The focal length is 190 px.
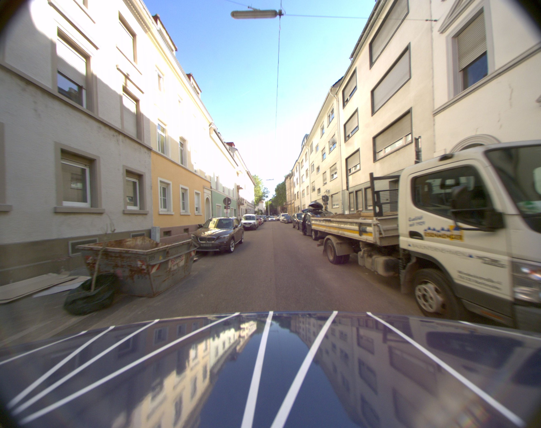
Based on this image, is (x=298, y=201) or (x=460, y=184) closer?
(x=460, y=184)

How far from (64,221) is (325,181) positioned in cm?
2088

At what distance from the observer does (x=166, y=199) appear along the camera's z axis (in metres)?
10.5

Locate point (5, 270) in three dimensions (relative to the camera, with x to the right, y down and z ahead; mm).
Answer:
(-5725, 1172, 4089)

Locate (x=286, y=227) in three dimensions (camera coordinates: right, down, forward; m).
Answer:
(1.97, 1.41, 24.68)

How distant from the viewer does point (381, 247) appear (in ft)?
11.3

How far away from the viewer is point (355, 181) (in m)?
13.6

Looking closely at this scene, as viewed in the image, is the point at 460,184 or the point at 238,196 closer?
the point at 460,184

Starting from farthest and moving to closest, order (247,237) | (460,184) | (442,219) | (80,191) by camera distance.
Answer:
(247,237) > (80,191) > (442,219) > (460,184)

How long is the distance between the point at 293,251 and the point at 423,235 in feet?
20.5

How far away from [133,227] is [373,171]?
41.6ft

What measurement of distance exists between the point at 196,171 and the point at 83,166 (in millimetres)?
9553

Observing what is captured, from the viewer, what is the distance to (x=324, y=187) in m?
22.1

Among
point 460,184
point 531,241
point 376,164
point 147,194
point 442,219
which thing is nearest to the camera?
point 531,241

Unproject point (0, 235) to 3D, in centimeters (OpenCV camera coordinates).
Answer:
(-583, 41, 409)

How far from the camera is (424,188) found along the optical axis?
248 centimetres

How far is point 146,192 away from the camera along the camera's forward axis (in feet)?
29.2

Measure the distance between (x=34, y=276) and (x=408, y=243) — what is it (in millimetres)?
7900

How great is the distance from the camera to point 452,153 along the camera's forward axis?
20.9 feet

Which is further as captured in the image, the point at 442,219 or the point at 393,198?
the point at 393,198

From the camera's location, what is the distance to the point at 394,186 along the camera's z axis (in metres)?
3.51

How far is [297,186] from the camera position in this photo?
140 ft

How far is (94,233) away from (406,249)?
8.49 metres
